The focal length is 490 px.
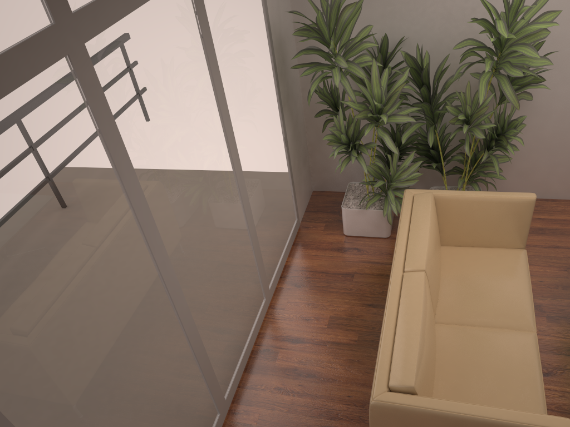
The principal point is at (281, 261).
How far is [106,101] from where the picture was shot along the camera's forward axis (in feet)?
6.10

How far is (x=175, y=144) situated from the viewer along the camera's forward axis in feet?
7.81

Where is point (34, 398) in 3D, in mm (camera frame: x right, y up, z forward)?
(-822, -457, 1634)

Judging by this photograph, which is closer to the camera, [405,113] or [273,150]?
[405,113]

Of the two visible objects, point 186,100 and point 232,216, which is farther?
point 232,216

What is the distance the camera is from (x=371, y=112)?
349 cm

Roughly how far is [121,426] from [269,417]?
129cm

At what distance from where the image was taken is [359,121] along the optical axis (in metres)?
3.72

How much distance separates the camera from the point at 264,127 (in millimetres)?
3543

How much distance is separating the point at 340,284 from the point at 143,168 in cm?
226

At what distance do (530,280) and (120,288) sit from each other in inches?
102

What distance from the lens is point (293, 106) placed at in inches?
166

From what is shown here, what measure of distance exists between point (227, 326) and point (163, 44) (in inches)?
67.4

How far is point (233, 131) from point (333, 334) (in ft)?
5.37

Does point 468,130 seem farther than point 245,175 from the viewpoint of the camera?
Yes

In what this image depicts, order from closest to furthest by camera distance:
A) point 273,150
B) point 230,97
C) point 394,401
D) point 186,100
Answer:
point 394,401
point 186,100
point 230,97
point 273,150

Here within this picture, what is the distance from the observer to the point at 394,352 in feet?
8.10

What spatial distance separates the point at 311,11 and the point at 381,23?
0.56 m

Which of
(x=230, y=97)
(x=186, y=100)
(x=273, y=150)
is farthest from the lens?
(x=273, y=150)

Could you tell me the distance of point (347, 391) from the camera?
3.28 metres

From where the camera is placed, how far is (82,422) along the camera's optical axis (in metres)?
1.87

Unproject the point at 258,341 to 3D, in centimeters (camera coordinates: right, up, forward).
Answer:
(-18, -60, 371)

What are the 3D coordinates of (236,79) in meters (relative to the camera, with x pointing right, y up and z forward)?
(-0.27, 1.12, 3.02)
